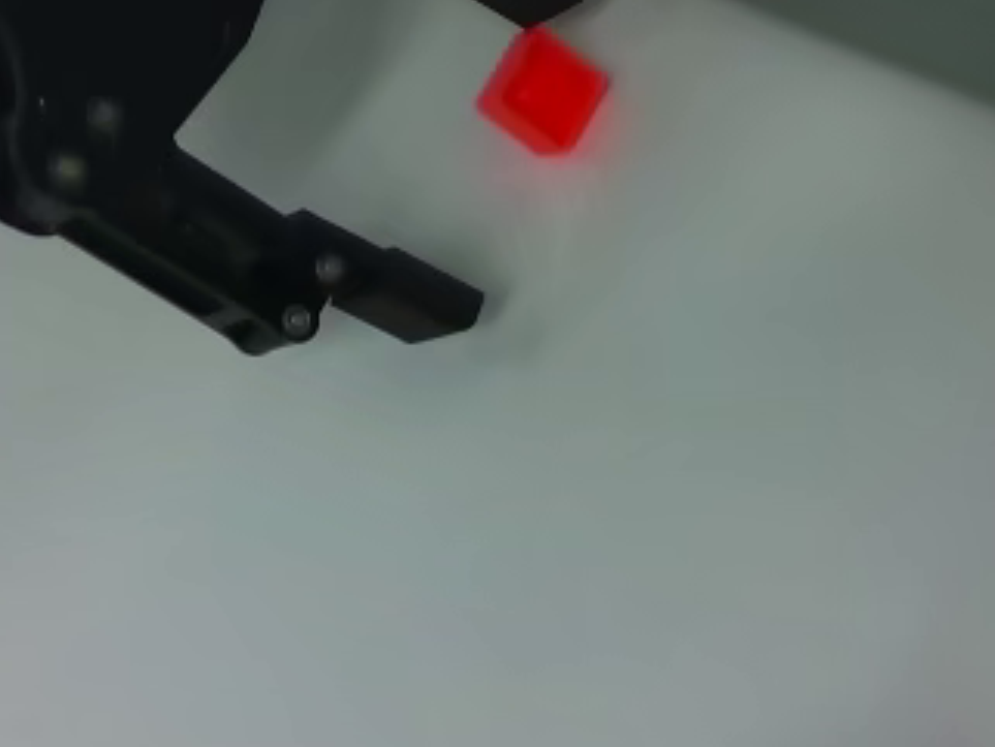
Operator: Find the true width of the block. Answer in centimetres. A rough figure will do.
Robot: Around 2 cm
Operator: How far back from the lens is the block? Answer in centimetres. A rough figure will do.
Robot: Around 32 cm
